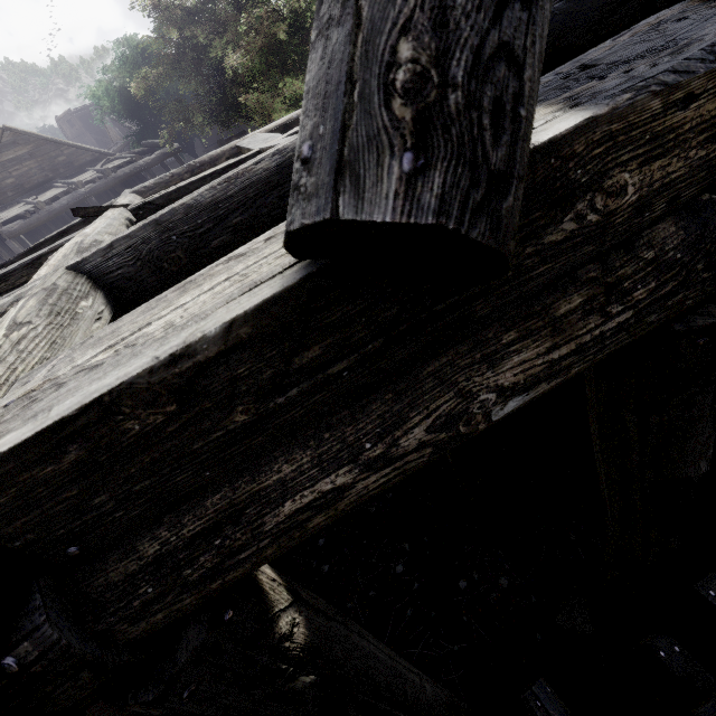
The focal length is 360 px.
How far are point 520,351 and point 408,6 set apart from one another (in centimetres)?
80

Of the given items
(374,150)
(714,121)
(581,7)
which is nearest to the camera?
(374,150)

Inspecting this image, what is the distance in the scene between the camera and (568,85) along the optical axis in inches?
40.7

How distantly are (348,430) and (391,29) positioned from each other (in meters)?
0.82

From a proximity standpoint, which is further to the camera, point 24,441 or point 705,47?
point 705,47

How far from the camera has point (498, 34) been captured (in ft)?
1.72

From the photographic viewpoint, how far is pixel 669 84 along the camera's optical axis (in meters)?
0.83

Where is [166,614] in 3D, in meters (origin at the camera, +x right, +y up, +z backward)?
(-0.54, -0.72, -1.01)

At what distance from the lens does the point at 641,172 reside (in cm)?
93

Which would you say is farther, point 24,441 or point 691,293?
point 691,293

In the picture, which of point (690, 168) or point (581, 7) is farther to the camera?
point (581, 7)

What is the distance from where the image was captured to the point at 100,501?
2.76 ft

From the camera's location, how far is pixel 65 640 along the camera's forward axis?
0.88 m

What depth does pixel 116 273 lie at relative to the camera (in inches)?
81.1

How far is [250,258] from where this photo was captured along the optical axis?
0.97m

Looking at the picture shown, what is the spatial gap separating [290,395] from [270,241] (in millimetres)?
455

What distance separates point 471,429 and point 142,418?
864 millimetres

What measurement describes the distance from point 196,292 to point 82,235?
9.70 feet

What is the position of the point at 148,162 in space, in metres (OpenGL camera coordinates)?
(-13.06, 12.15, -22.28)

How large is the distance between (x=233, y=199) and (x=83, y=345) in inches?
53.5

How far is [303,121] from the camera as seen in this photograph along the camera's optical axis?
610mm

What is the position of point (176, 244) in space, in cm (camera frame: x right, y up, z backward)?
(-106, 66, -209)

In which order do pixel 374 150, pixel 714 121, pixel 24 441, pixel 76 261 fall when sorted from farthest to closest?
pixel 76 261, pixel 714 121, pixel 24 441, pixel 374 150
